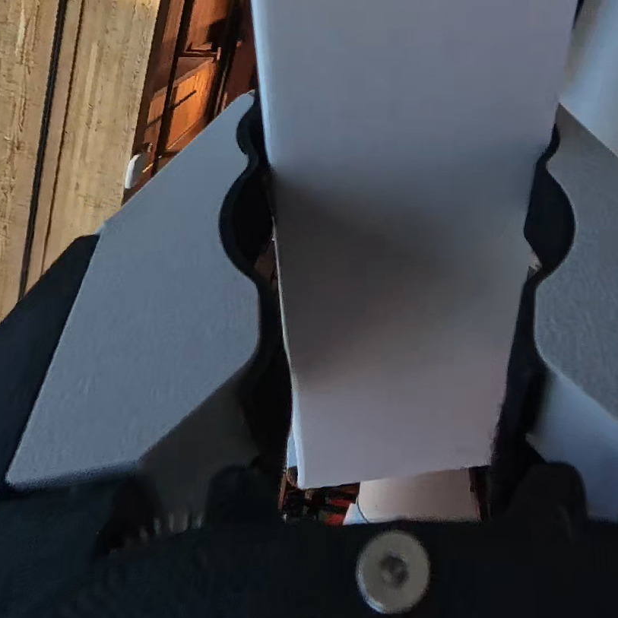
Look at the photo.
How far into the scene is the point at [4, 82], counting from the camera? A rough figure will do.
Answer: 430 cm
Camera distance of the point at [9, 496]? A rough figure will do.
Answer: 7 cm
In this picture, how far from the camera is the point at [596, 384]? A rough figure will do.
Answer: 7 cm
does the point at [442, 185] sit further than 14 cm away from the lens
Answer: no
